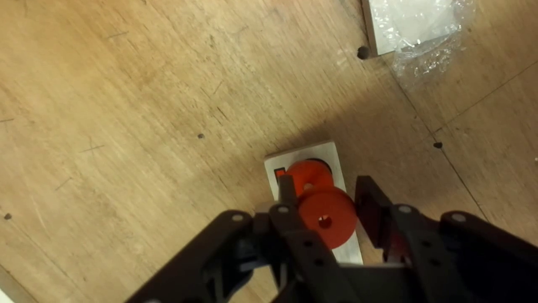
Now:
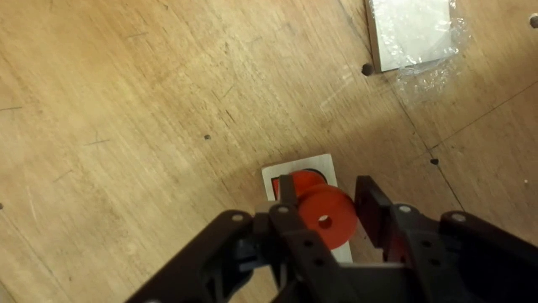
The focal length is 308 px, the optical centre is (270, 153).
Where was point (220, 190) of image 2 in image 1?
[219, 188]
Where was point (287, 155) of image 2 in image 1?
[284, 148]
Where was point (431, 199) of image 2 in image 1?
[435, 183]
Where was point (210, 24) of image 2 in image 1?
[193, 17]
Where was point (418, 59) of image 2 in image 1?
[417, 41]
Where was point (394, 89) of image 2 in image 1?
[392, 72]
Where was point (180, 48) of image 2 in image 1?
[164, 45]
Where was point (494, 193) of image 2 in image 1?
[502, 173]
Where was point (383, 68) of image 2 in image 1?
[379, 51]
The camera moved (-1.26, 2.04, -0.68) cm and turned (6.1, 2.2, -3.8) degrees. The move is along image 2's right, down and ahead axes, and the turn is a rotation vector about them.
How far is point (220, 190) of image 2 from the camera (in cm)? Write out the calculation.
Same point in image 1: (219, 188)
Lens distortion: small
With the camera's turn undone = (219, 188) rotated by (-6.1, -2.2, 3.8) degrees = (202, 218)
Disparity in y = 218 - 190 = 28 px
Pixels from centre = 218 - 153 = 65 px
Depth = (focal length · move down - pixels from centre · move ahead) / disparity = (308 · 2.04 - 65 · (-0.68)) / 28 = (628.32 - (-44.2)) / 28 = 672.52 / 28 = 24.0 cm
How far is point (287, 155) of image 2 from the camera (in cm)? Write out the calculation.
Same point in image 1: (284, 148)
Lens distortion: small
With the camera's turn undone = (284, 148) rotated by (-6.1, -2.2, 3.8) degrees = (271, 181)
Disparity in y = 181 - 155 = 26 px
Pixels from centre = 181 - 153 = 28 px
Depth = (focal length · move down - pixels from centre · move ahead) / disparity = (308 · 2.04 - 28 · (-0.68)) / 26 = (628.32 - (-19.04)) / 26 = 647.36 / 26 = 24.9 cm
